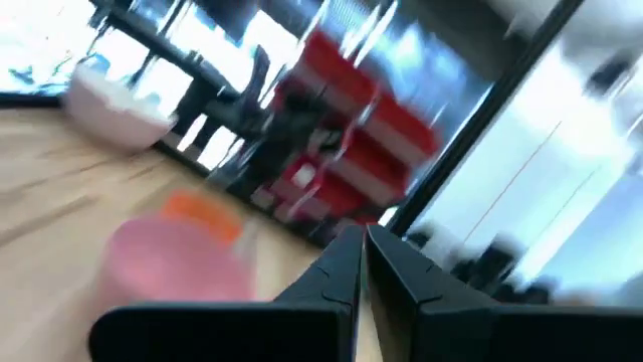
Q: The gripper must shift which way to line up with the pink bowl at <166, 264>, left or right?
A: left
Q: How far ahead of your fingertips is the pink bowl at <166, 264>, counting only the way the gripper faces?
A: 0.214 meters
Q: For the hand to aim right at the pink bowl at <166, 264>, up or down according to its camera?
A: down
